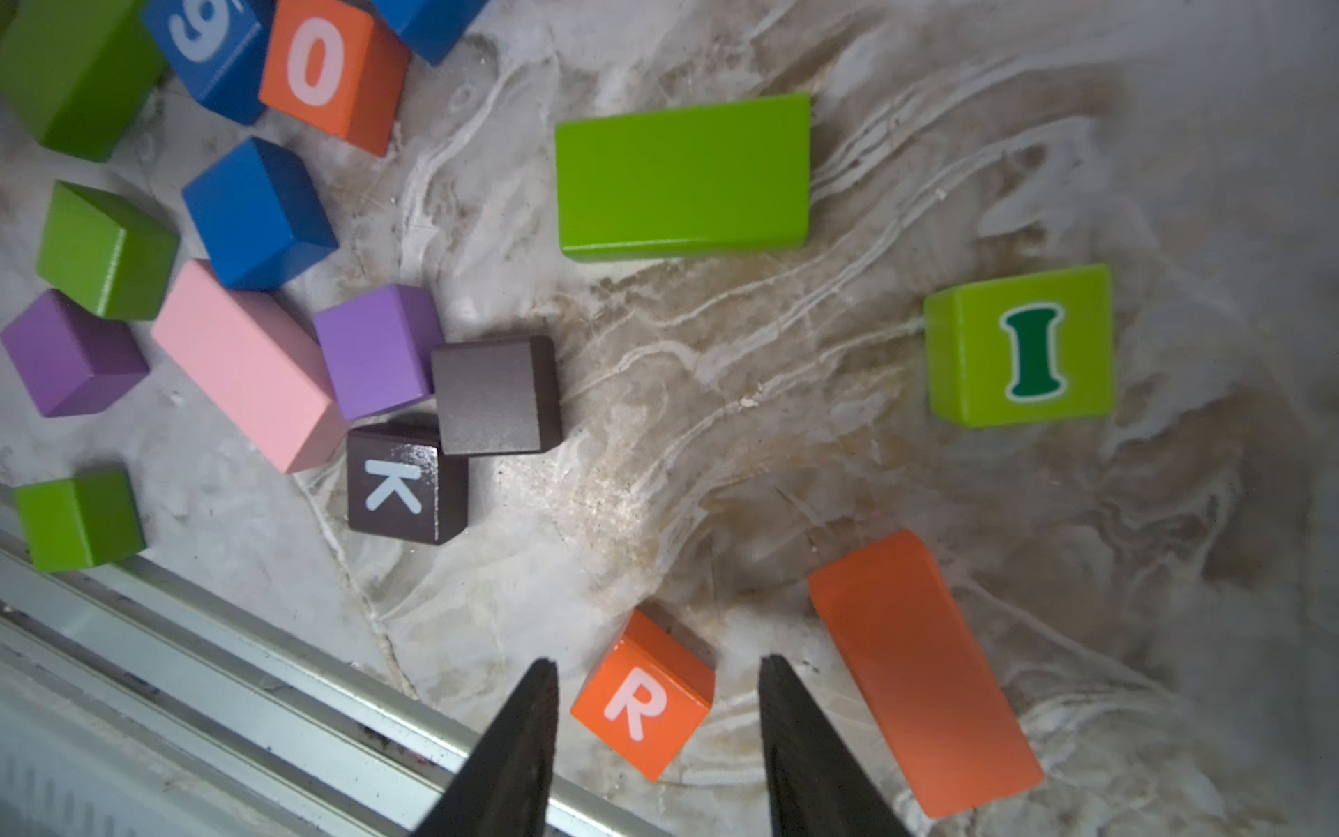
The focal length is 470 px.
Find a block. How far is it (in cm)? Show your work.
Position in the image: (1020, 353)
Edge pixels: (1014, 278), (1028, 421)
Span in the image = √((1028 - 1014)² + (421 - 278)²) = 144 px
Physical span ≈ 2.8 cm
Distance = focal length · physical span / span in the image = 470 · 2.8 / 144 = 9.1 cm
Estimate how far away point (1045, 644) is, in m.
0.12
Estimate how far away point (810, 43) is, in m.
0.11
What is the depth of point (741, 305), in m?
0.12
